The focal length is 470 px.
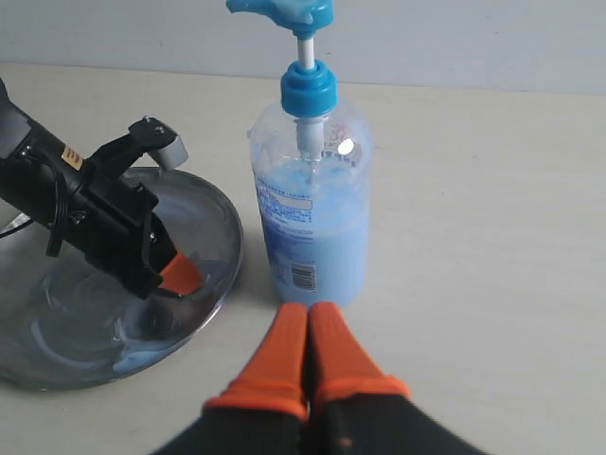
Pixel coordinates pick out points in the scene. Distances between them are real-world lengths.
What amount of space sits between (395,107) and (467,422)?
39.8cm

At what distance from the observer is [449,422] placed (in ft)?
1.134

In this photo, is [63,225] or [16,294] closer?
[63,225]

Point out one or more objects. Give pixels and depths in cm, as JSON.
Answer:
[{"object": "plate", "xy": [214, 222], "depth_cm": 49.1}, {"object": "blue bottle", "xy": [311, 218], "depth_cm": 31.8}]

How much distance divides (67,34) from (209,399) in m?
0.595

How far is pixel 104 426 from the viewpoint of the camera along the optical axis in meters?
0.359

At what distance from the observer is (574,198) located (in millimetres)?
489

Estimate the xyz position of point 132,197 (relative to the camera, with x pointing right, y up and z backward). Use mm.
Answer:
(-131, 9, -363)

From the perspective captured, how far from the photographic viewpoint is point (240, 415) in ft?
0.232

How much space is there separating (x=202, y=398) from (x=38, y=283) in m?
0.209

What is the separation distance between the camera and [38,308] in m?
0.434

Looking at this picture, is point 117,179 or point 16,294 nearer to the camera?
point 117,179

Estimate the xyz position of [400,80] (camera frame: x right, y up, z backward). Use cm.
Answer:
(13.5, 17.8, -64.4)

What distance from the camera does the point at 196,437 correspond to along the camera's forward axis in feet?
0.213

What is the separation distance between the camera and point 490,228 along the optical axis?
468 mm

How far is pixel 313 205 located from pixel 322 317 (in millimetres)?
206

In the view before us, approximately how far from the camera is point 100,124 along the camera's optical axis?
0.632 m

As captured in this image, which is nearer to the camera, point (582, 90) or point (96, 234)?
point (96, 234)
